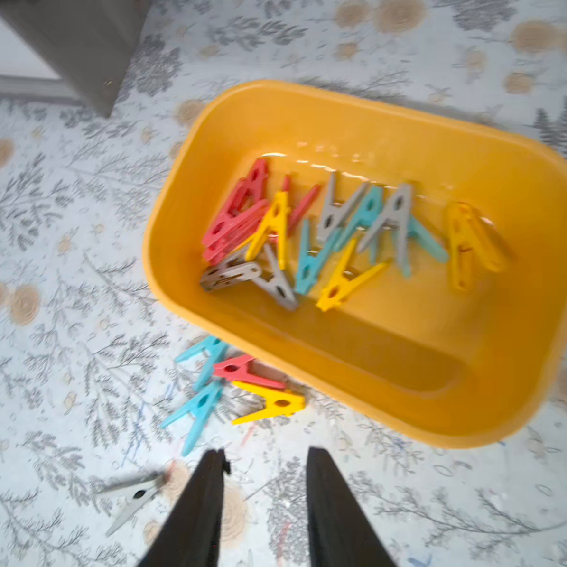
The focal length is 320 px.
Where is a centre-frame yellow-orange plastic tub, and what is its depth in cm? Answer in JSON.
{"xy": [435, 358], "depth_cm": 22.2}
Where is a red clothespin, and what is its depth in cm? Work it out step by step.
Position in the image: (248, 190)
Opposite edges: (207, 247), (267, 176)
Span in the image = √((267 - 207)² + (247 - 176)²) = 93 px
Actual span ≈ 7.6 cm
Depth = focal length × actual span / span in the image = 320 × 7.6 / 93 = 26.2 cm
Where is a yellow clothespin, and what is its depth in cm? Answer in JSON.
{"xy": [283, 402], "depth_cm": 23.8}
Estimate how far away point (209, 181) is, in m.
0.262
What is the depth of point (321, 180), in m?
0.267
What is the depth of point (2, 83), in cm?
36.1
